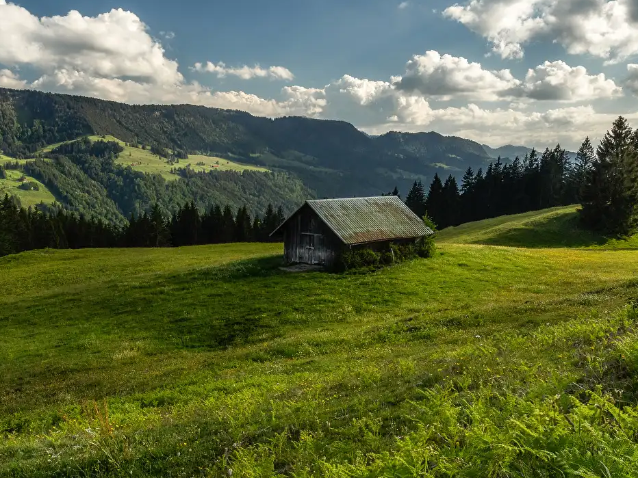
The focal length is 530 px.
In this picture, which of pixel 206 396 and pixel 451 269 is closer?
pixel 206 396

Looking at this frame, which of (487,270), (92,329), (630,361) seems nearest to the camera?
(630,361)

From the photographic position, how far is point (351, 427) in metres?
8.48

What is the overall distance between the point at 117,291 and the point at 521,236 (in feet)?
182

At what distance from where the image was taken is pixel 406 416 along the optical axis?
8.34m

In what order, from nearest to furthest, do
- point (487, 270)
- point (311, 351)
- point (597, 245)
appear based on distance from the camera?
1. point (311, 351)
2. point (487, 270)
3. point (597, 245)

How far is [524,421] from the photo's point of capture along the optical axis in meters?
4.85

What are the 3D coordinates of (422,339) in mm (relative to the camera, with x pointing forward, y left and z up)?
(20249, -3913, -3972)

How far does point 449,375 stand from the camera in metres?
11.1

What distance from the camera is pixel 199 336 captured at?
1078 inches

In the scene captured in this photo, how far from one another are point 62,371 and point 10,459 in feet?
46.6

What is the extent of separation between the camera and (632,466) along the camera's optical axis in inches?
128

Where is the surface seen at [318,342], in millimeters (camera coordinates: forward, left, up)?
(22502, 55, -4567)

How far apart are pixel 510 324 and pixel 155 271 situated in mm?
34849

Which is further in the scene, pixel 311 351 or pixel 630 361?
pixel 311 351

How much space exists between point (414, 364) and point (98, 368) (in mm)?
15667

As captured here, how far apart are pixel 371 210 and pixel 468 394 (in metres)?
37.3

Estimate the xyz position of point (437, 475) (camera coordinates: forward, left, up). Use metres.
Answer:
(4.92, -1.14, -2.30)

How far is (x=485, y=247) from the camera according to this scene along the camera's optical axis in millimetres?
54236

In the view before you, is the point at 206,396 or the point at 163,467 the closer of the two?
the point at 163,467

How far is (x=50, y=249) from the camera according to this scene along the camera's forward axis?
69102mm

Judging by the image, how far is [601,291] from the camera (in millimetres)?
25994

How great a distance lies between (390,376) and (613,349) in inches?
212
